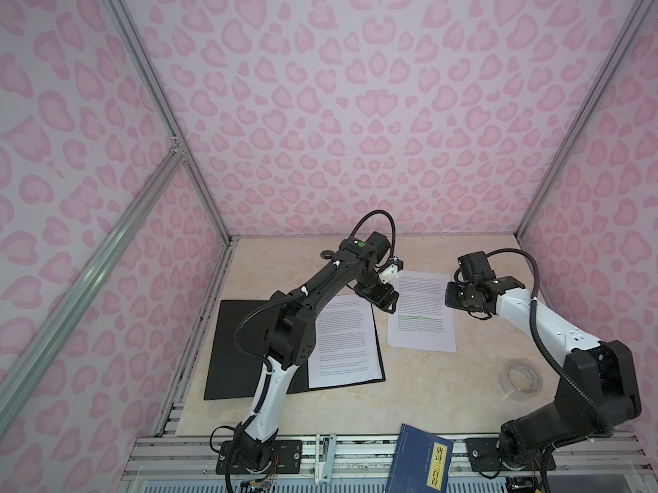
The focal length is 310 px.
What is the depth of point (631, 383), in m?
0.45
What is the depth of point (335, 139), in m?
0.96
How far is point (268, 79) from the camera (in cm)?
83.1
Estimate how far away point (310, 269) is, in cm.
112.6
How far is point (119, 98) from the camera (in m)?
0.72
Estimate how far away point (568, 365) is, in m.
0.46
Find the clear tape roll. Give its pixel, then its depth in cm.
(514, 384), 82.5 cm
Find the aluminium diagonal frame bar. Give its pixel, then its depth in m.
(45, 342), 0.519 m
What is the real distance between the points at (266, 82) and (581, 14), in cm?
79.6
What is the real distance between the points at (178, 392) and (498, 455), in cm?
87.3
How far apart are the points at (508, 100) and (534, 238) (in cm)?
55.1
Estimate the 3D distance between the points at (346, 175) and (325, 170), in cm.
7.4
